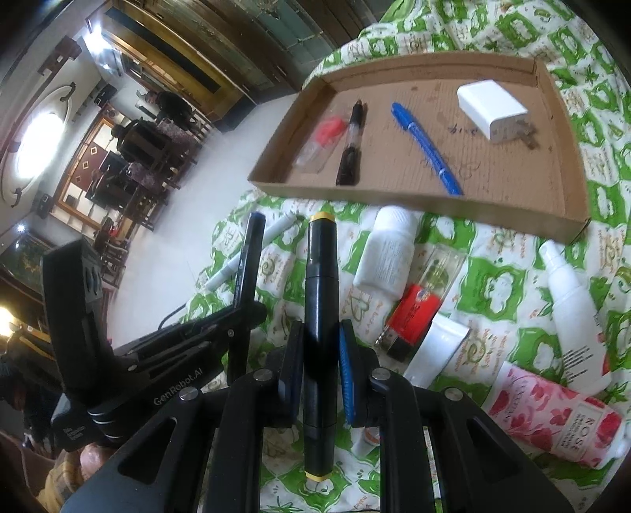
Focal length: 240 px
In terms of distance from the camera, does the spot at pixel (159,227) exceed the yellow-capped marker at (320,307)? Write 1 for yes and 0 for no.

1

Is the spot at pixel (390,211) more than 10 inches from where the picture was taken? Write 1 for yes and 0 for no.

0

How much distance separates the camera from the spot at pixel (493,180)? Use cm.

13.6

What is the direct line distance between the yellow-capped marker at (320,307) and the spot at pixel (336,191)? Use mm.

103

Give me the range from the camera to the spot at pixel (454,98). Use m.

0.174

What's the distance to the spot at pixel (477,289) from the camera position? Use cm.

12.8

